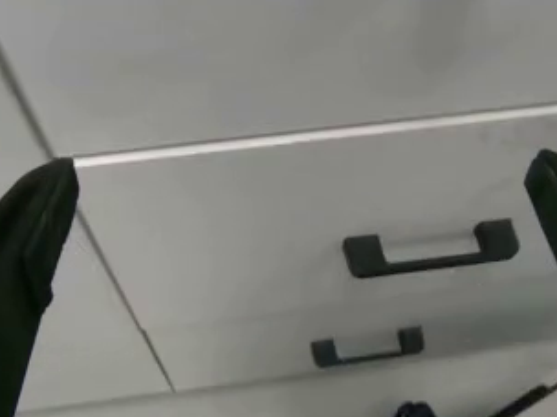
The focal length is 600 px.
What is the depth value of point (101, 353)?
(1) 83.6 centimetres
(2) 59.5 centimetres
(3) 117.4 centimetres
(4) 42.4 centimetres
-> 4
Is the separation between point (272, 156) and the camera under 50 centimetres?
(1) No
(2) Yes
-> 2
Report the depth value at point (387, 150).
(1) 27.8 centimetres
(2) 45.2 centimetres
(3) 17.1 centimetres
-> 1
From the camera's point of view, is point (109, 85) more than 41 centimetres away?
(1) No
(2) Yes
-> 1
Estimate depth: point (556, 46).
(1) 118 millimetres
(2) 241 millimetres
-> 2
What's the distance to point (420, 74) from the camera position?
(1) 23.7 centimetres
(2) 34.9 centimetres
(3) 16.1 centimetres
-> 1
